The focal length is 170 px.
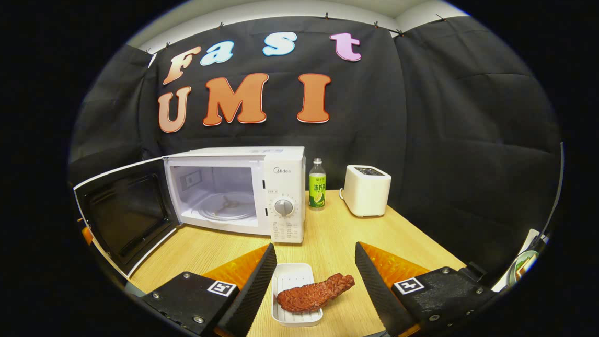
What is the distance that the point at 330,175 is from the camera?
859mm

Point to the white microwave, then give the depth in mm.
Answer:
[286, 189], 348 mm

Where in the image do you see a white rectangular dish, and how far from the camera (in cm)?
(291, 275), 26.3 cm

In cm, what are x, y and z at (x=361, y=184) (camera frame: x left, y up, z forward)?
(-19.8, -5.9, 50.4)

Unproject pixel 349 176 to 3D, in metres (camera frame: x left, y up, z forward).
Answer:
(-0.193, -0.036, 0.618)

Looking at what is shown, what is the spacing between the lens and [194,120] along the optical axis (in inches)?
29.70

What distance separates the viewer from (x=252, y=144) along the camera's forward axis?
81.6 cm

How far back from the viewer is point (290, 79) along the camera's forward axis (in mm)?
734

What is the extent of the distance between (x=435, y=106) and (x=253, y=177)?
0.902 metres

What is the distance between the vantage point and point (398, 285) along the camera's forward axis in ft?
0.188

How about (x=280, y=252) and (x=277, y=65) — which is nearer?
(x=280, y=252)

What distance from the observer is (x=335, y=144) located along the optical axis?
0.818m

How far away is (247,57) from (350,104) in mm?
646

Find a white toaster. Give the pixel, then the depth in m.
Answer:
(366, 189), 0.496 m

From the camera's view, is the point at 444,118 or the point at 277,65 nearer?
the point at 444,118

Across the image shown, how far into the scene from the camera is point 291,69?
71.9 centimetres

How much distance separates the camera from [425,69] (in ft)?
1.811

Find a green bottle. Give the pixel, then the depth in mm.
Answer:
[317, 184], 589 mm

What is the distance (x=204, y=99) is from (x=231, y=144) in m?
0.351

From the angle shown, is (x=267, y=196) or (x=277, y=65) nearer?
(x=267, y=196)

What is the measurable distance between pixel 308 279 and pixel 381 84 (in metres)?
1.010
